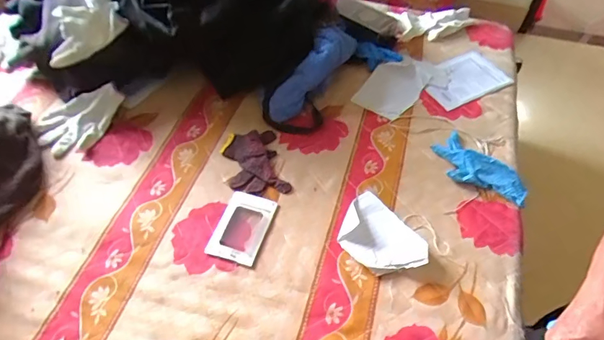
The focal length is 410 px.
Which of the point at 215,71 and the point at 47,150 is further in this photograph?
the point at 215,71

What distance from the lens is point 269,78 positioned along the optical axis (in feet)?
4.246

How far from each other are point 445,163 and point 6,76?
1.055 meters

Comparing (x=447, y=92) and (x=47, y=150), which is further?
(x=447, y=92)

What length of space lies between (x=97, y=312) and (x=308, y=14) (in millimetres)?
833

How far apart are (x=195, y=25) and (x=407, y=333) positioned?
0.728 metres

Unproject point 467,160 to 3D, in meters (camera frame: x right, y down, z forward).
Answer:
(0.335, -0.020, 0.837)

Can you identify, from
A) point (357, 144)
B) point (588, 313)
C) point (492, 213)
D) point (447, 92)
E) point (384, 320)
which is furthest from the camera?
point (447, 92)

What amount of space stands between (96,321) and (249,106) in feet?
1.619

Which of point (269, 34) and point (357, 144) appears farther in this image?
point (269, 34)

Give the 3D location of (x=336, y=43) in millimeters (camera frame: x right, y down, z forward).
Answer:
(80, -289, 946)

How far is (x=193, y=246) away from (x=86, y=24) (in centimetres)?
53.1

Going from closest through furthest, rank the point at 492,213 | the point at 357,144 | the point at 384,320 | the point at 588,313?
the point at 588,313
the point at 384,320
the point at 492,213
the point at 357,144

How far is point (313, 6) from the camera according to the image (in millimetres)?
1057

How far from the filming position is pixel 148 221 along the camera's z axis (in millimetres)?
767

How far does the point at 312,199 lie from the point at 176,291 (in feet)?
0.966

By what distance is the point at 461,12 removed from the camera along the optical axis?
117.2cm

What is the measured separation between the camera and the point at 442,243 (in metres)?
0.745

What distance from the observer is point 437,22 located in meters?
1.156

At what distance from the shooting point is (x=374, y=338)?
64.7 cm

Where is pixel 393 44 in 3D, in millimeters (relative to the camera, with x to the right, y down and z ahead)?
(240, -328, 1081)

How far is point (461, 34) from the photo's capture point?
1.156 metres

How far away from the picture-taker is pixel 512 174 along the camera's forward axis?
837 millimetres
